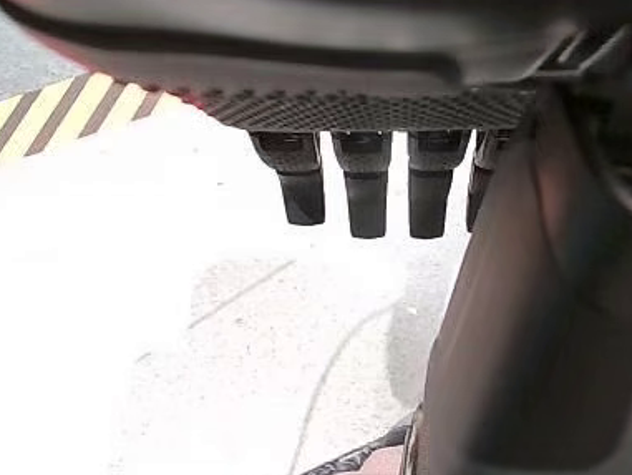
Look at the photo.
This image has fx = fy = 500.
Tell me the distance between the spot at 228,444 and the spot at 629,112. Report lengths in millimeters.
Around 518 millimeters
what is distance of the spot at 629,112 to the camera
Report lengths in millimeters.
Around 58 millimeters
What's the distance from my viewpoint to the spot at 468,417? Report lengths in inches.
Around 3.7 inches
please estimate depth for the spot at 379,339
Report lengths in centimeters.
Around 50.1 centimeters
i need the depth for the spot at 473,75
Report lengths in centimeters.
Around 6.0 centimeters
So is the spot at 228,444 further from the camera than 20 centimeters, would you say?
Yes
